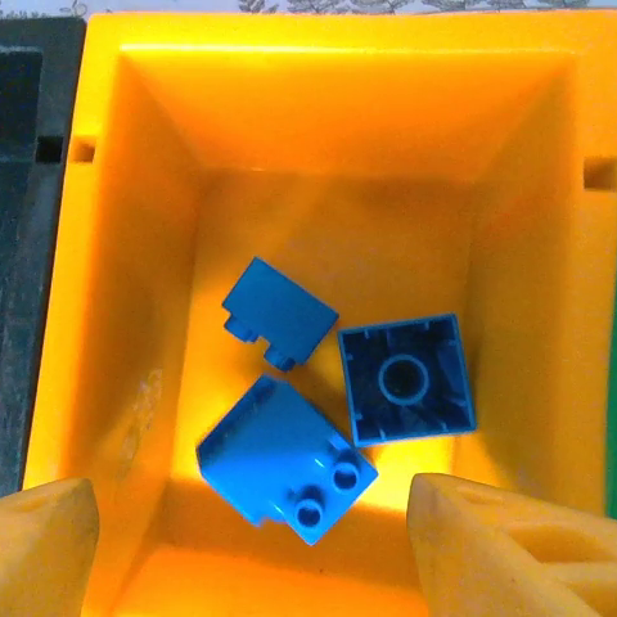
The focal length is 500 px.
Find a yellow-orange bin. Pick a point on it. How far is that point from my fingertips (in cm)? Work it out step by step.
Where the fingertips would meet: pixel (253, 499), depth ≈ 9.3 cm
Yellow-orange bin: pixel (140, 193), depth ≈ 13.8 cm
Ahead = object depth - fingertip depth = 13.8 - 9.3 = 4.5 cm
Right of the fingertips ≈ -3.0 cm
Down from the fingertips ≈ -6.7 cm
Total distance = √(ahead² + right² + down²) = √(4.5² + (-3.0)² + (-6.7)²) = 8.6 cm
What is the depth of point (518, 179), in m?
0.13
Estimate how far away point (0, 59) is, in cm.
13.0
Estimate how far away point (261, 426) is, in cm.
14.9
